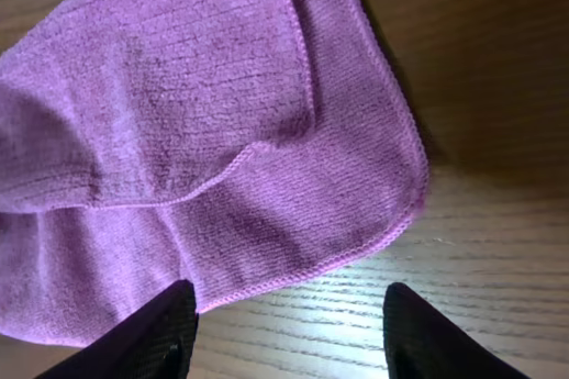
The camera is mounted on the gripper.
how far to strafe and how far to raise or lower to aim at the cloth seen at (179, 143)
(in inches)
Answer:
Roughly 2.1 in to the left and 0.6 in up.
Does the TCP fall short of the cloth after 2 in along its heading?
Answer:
yes
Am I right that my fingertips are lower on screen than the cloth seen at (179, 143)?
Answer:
Yes.
